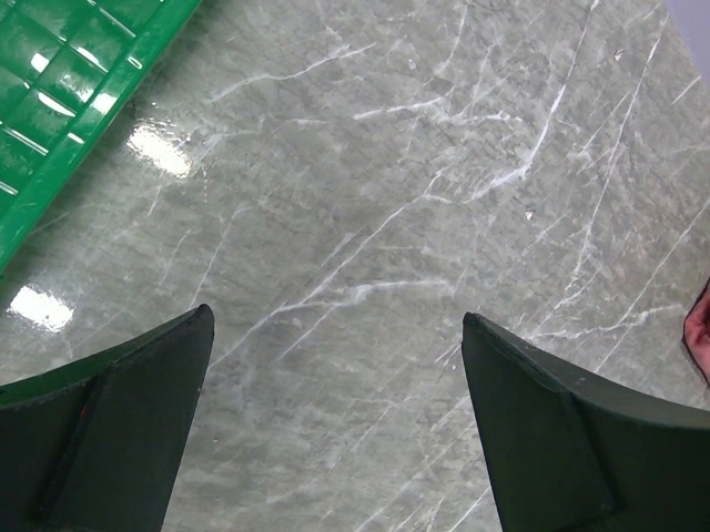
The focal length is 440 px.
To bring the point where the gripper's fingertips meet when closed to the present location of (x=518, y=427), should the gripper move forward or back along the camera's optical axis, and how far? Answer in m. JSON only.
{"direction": "back", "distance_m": 0.051}

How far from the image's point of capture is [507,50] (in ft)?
1.221

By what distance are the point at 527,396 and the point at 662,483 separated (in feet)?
0.123

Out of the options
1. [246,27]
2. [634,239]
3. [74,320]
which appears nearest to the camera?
[74,320]

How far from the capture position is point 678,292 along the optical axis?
1.766 feet

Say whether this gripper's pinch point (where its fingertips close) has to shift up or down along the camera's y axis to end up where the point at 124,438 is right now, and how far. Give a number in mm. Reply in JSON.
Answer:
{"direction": "down", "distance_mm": 19}

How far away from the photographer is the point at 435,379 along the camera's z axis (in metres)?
0.381

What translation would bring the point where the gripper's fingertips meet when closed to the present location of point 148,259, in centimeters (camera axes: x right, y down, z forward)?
(-12.2, -2.3, 11.9)

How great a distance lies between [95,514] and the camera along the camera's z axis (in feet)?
0.278

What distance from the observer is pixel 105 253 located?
0.258m

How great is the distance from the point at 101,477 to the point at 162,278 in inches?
8.02

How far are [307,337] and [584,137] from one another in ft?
1.104

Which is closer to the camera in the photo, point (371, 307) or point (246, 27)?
point (246, 27)

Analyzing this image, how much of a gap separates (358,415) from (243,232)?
0.568ft

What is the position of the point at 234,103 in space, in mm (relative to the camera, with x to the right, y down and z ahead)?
(-77, -107, 279)

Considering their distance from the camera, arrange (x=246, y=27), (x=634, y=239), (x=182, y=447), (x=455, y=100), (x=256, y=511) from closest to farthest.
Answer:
(x=182, y=447) → (x=246, y=27) → (x=256, y=511) → (x=455, y=100) → (x=634, y=239)

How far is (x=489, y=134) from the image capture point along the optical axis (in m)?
0.375

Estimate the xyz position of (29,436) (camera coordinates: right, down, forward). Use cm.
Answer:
(-5.0, 2.6, 6.7)

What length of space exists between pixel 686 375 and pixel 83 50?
729 millimetres

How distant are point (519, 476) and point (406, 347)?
267 millimetres

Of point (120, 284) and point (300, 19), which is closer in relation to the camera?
point (120, 284)

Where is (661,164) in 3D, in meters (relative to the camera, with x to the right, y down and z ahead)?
(0.352, -0.119, 0.491)

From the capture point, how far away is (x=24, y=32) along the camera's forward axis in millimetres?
230

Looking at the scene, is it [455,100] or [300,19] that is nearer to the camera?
[300,19]

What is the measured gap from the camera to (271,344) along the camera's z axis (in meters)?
0.311

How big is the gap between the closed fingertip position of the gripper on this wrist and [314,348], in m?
0.183

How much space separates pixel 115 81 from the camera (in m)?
0.202
